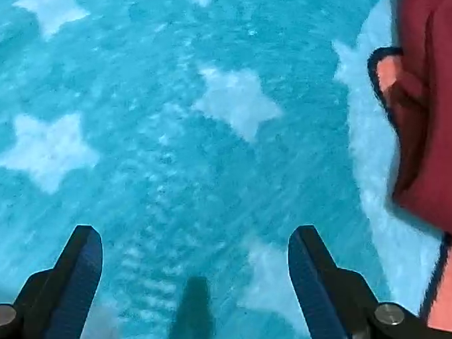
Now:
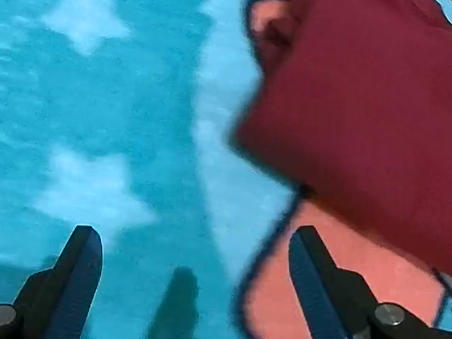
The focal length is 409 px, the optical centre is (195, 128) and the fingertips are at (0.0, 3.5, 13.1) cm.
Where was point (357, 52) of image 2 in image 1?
out of view
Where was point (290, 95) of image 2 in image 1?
[440, 161]
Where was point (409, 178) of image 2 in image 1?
out of view
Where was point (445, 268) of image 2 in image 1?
out of view
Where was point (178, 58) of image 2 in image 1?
[331, 134]
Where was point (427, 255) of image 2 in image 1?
out of view
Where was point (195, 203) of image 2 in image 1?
[373, 271]
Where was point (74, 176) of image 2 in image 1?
[272, 268]
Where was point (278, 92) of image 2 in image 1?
[431, 160]
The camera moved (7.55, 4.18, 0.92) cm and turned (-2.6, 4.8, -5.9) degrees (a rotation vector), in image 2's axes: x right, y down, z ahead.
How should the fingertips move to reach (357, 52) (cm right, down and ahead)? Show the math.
In image 1: out of view, so can't triangulate
Depth by eye ≈ 24.9 cm
Right of the camera ≈ 10.6 cm
Down from the camera ≈ -5.0 cm
From the fingertips = (right, down, depth) - fingertips = (10.6, -5.0, 24.9) - (0.0, 3.5, 13.1) = (10.6, -8.5, 11.8) cm
If I closed now, would that point be between the fingertips? no
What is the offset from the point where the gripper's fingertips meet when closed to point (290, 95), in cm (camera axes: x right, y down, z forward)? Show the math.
In image 1: (440, 161)
Lens distortion: too large to triangulate
Depth by eye ≈ 21.8 cm
Right of the camera = (x - centre x) · depth / focal length = (290 - 195) · 21.8 / 409 = 5.1 cm
Down from the camera = (y - centre y) · depth / focal length = (95 - 128) · 21.8 / 409 = -1.8 cm
From the fingertips = (right, down, depth) - fingertips = (5.1, -1.8, 21.8) - (0.0, 3.5, 13.1) = (5.1, -5.3, 8.7) cm
If I closed now, would that point be between the fingertips? no
